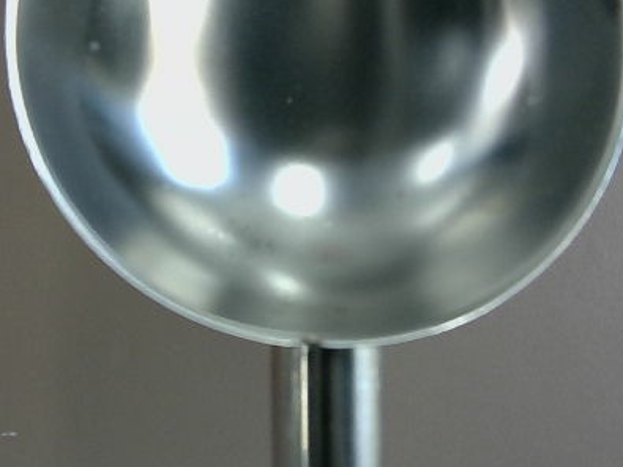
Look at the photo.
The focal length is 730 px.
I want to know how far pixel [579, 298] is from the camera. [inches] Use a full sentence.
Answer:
Pixel [579, 298] appears at a camera distance of 12.0 in.
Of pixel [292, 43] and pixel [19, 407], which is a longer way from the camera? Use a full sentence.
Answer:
Between pixel [292, 43] and pixel [19, 407], the object deeper in the scene is pixel [19, 407].
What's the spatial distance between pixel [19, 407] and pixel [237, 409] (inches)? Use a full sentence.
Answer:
The Euclidean distance from pixel [19, 407] to pixel [237, 409] measures 3.4 in.
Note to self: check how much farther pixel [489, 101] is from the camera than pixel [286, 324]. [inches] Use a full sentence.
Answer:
From the camera, pixel [489, 101] is more distant than pixel [286, 324] by 0.9 in.
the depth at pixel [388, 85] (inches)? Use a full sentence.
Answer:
From the lens, pixel [388, 85] is about 6.1 in away.
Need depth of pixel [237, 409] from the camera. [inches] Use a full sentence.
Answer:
In camera coordinates, pixel [237, 409] has a depth of 11.6 in.
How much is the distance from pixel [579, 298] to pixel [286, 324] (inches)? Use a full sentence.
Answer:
A string stretched from pixel [579, 298] to pixel [286, 324] would measure 7.9 in.
